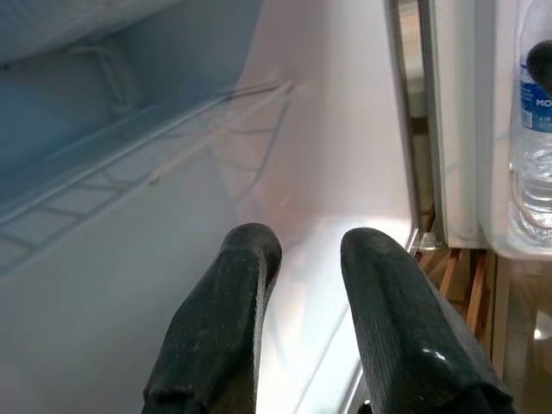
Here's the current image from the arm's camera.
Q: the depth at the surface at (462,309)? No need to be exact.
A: approx. 34 centimetres
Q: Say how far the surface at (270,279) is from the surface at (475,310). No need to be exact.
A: approx. 32 centimetres
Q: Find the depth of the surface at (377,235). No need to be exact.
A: approx. 9 centimetres
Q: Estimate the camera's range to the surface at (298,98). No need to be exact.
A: approx. 37 centimetres
